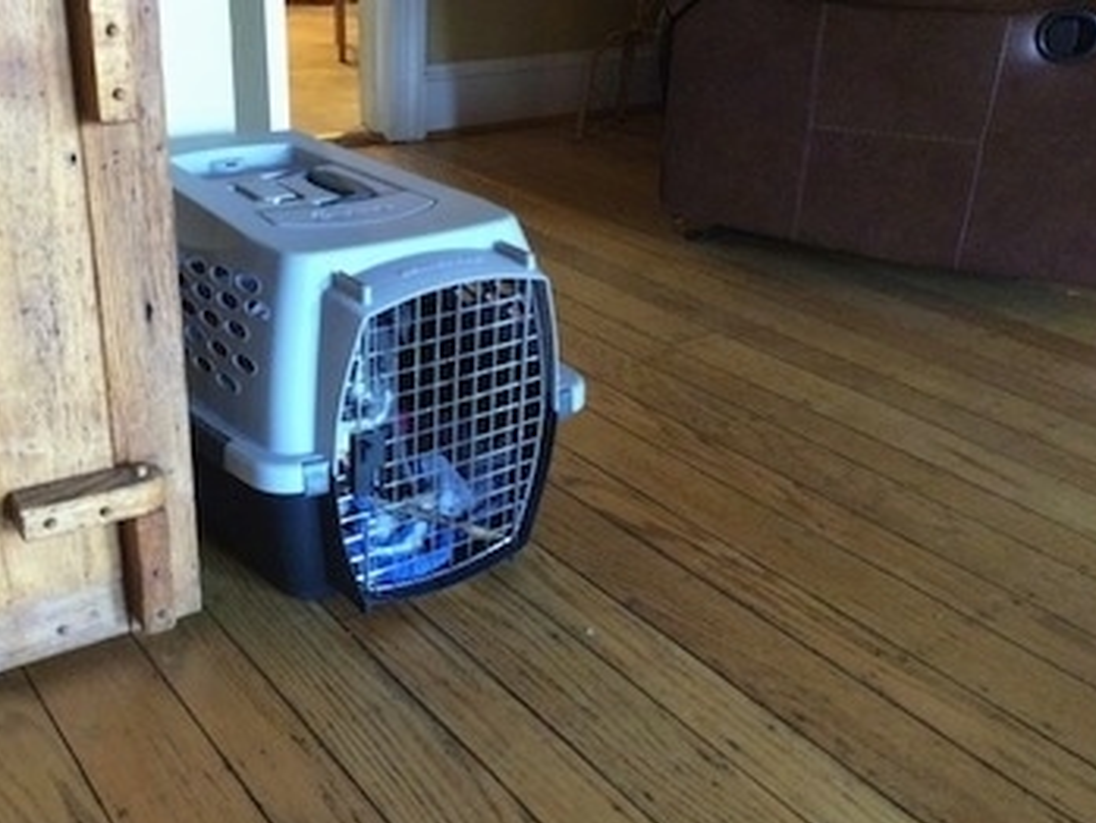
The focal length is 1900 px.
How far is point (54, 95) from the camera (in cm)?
188.5
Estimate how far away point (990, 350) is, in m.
2.961
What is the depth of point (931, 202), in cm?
309.8
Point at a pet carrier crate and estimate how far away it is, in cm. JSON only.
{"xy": [359, 365], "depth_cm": 208.3}
